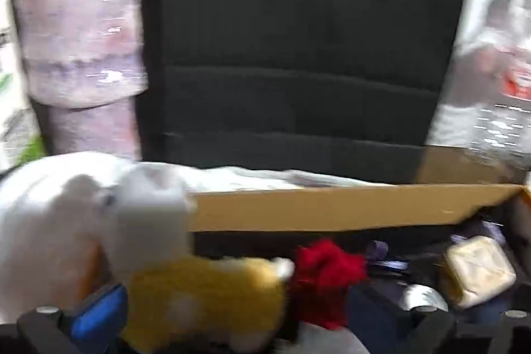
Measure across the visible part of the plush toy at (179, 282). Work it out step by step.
Physical size ~ 12.2 cm
Opposite edges: (101, 218), (261, 348)
Apparent size = sqrt((261 - 101)**2 + (348 - 218)**2) = 206 px
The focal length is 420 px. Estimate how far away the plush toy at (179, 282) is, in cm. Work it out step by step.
Distance from the camera = focal length * physical size / apparent size = 420 * 12.2 / 206 = 24.9 cm
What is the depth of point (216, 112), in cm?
37.0
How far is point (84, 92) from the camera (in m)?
0.34
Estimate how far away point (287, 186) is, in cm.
37.3
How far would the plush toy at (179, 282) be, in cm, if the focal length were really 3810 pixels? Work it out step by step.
Distance from the camera = focal length * physical size / apparent size = 3810 * 12.2 / 206 = 225.6 cm
